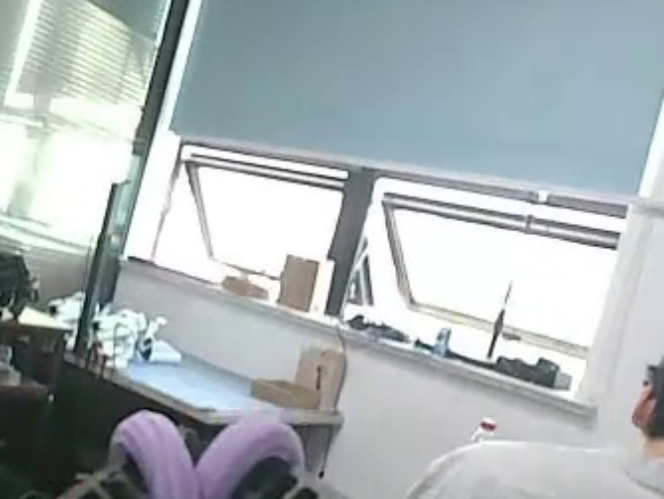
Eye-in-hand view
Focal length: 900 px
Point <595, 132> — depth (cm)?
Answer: 236.1 cm.
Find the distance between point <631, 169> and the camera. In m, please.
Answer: 2.283 m.
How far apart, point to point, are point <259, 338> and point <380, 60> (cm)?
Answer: 96.7 cm.
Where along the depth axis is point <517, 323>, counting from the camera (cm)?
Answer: 252.7 cm.
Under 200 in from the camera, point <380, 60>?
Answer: Yes.
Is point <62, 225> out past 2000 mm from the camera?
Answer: Yes.
